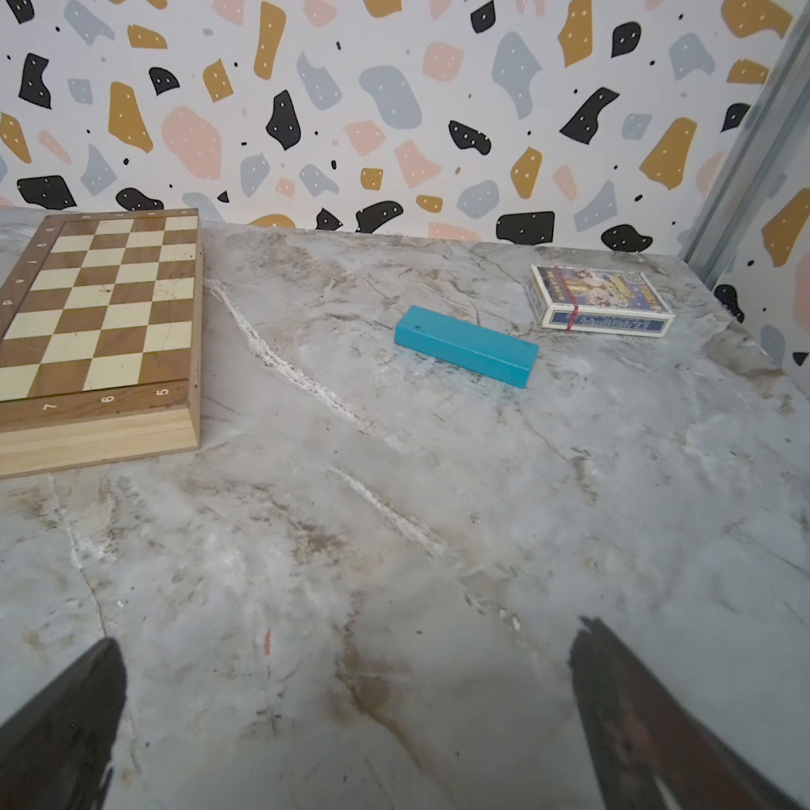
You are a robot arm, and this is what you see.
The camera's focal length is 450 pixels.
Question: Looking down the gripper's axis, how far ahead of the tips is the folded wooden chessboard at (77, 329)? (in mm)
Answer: 186 mm

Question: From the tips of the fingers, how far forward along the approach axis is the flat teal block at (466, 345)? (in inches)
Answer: 8.4 in

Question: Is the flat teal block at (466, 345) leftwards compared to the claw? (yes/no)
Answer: no

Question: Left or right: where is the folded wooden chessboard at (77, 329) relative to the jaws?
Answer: left

